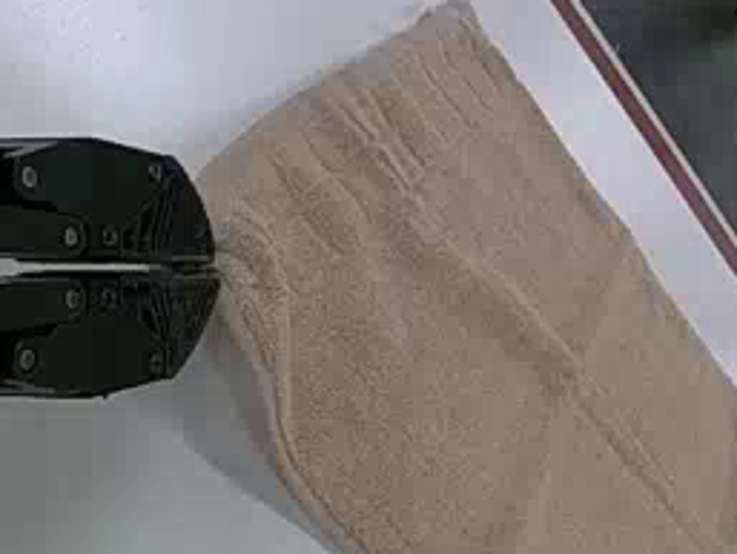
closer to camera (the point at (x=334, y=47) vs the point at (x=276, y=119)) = The point at (x=276, y=119)
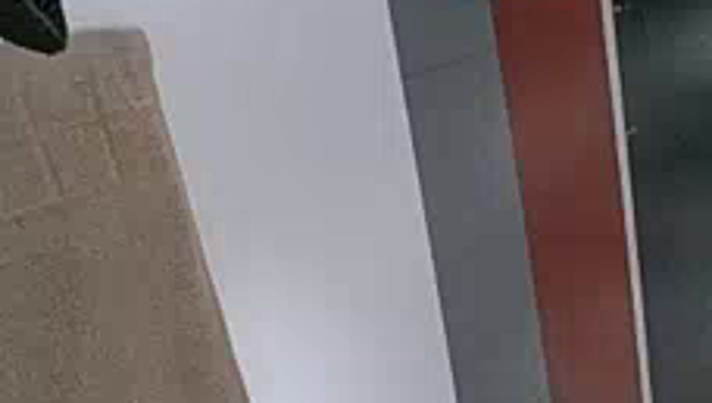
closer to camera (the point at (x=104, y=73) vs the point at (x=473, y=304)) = The point at (x=104, y=73)
